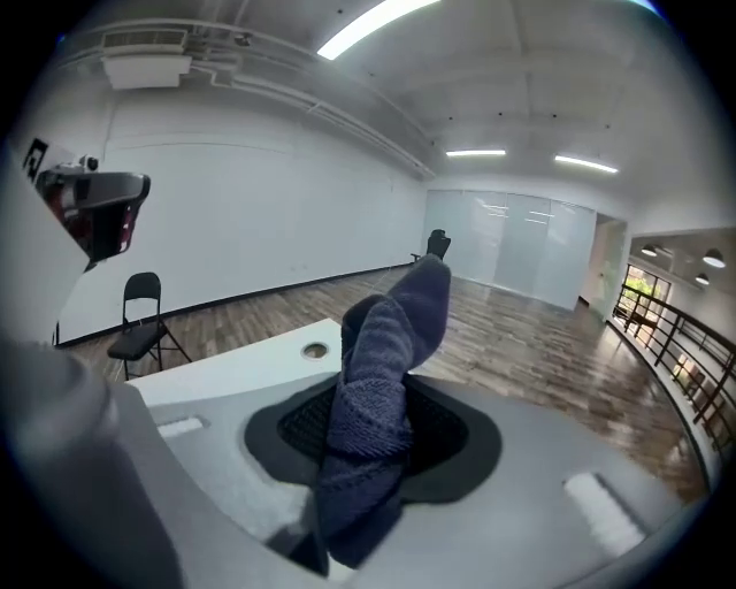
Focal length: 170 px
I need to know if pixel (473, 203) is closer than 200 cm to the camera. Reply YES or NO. NO
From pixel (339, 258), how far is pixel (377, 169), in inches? 76.6 in
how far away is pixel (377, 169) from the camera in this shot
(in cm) 306.0 cm
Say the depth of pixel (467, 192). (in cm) 356.6 cm
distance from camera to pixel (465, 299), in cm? 274.5 cm
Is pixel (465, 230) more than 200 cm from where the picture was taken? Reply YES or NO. YES
